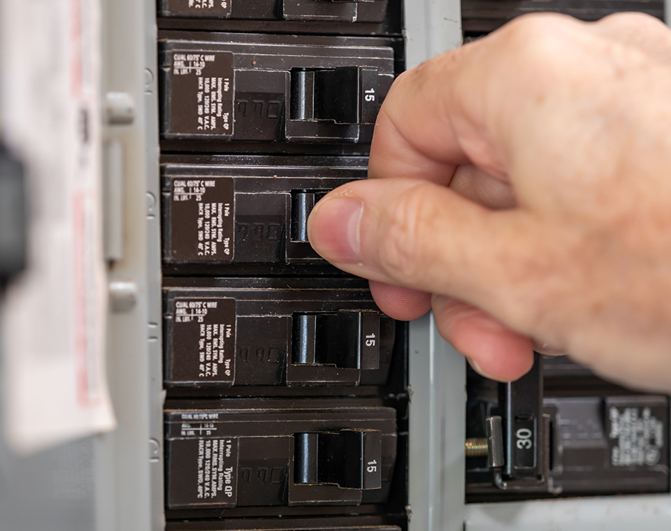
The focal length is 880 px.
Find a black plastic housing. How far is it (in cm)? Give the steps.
Position in the image: (272, 88)
Opposite edges: (161, 92), (390, 84)
Size in the image = √((390 − 161)² + (92 − 84)²) = 229 px
Real size ≈ 4.7 cm
Distance from the camera = focal length × real size ÷ size in the image = 880 × 4.7 ÷ 229 = 18.1 cm
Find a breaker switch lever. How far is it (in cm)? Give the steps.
Position in the image: (335, 95)
Opposite edges: (291, 94), (377, 95)
Size in the image = √((377 − 291)² + (95 − 94)²) = 86 px
Real size ≈ 1.8 cm
Distance from the camera = focal length × real size ÷ size in the image = 880 × 1.8 ÷ 86 = 18.4 cm
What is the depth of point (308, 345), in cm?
18.5
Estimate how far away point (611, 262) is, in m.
0.13
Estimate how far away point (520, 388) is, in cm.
19.1
